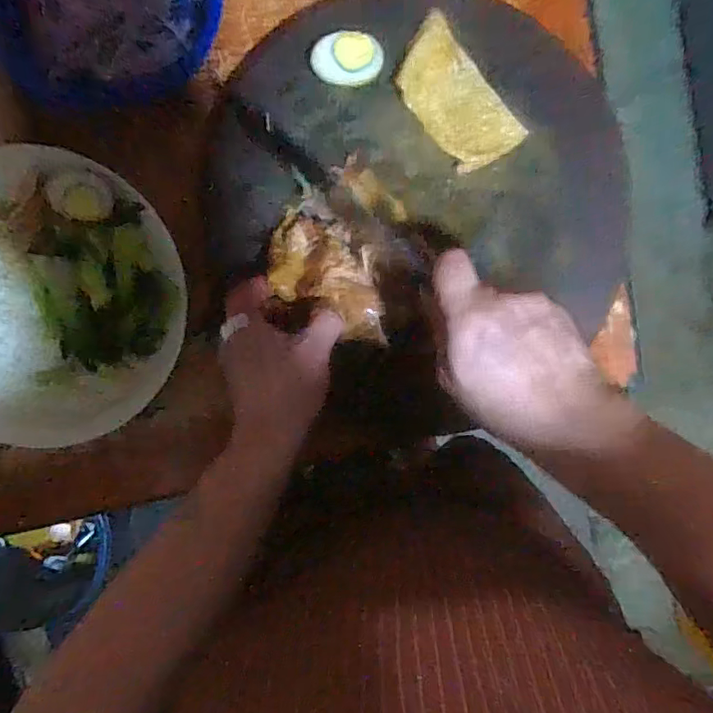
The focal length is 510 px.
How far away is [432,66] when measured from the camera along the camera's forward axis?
415 millimetres

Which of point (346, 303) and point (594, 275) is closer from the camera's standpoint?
point (346, 303)

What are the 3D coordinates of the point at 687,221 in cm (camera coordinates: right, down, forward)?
(88.1, -35.9, 136.5)

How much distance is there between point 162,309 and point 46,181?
135 mm

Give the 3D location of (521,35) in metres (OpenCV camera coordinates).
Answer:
(0.137, -0.267, 0.429)

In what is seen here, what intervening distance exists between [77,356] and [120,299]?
0.063 meters

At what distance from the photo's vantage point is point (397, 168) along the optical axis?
0.433 metres

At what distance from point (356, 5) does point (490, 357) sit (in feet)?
1.099

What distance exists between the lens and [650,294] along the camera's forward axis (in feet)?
4.898

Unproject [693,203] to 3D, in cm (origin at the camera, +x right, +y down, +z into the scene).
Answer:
(88.4, -40.0, 134.4)

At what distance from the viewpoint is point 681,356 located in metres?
1.458

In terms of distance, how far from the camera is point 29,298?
42.8cm

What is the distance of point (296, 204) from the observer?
42.5 centimetres

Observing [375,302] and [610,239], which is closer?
[375,302]

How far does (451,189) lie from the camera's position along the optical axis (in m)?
0.432

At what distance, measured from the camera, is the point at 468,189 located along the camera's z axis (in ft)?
1.416

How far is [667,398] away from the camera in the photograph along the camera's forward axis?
1.511 metres

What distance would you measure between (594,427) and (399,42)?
34.7cm

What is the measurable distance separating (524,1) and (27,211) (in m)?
0.463

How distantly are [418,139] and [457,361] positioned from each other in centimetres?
23.0

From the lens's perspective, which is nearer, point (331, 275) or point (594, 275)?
point (331, 275)
